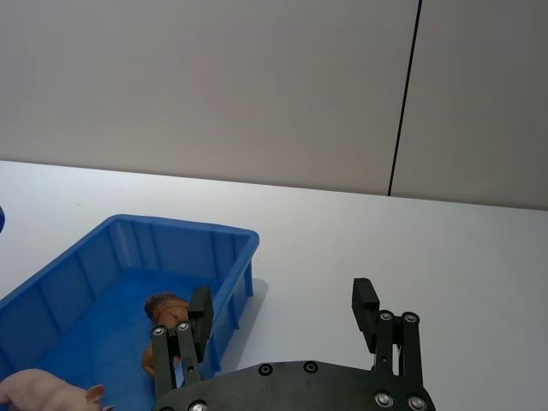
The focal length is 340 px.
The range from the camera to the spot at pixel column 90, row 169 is 0.682 metres.
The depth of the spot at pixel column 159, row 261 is 0.400 metres.
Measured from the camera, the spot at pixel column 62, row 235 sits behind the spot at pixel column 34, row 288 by 0.193 metres.
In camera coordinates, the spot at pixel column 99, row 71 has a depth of 0.589 metres.
